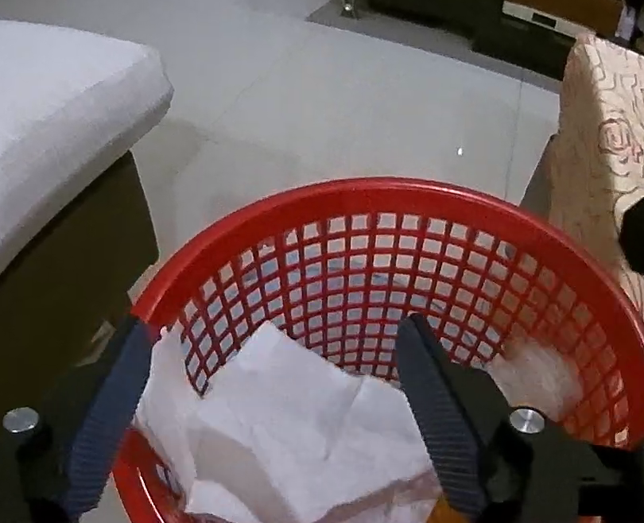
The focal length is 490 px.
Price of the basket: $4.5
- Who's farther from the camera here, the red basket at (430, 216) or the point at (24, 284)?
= point at (24, 284)
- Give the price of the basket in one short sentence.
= The basket costs $4.5.
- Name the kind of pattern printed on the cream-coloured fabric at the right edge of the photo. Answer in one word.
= Floral
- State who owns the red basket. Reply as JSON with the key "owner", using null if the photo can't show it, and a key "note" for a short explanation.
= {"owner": null, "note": "The photo can't show who owns the basket."}
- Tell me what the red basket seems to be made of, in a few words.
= Molded plastic
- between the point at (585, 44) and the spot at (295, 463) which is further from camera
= point at (585, 44)
